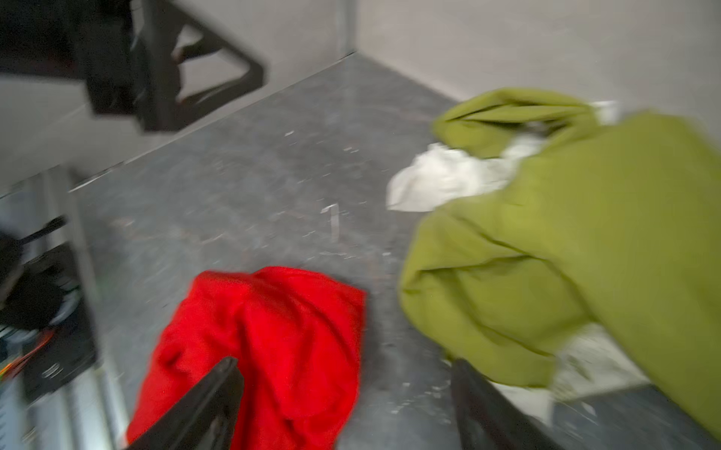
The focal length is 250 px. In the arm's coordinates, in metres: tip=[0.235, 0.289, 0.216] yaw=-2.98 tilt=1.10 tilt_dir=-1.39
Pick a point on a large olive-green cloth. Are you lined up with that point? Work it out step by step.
Large olive-green cloth: pixel (594, 241)
Going straight down, the gripper lands at: (346, 401)
Offset right in the picture: about 0.263 m
Offset up in the picture: about 0.127 m
Picture right, in the arm's axes = (cos(yaw), sin(yaw)) = (cos(-2.98), sin(-2.98)) = (-0.987, -0.161)
Picture up, in the arm's axes = (-sin(yaw), cos(yaw)) = (0.161, -0.987)
Move = offset right * picture right + offset up * picture up = 0.263 * (-0.987, -0.161) + 0.127 * (0.161, -0.987) = (-0.239, -0.168) m
Goal = tip + move = (0.235, 0.289) + (-0.239, -0.168) = (-0.004, 0.121) m
Length of the move = sqrt((-0.239)^2 + (-0.168)^2) = 0.292 m
Lined up (within 0.02 m)? 0.292 >= 0.02, so no
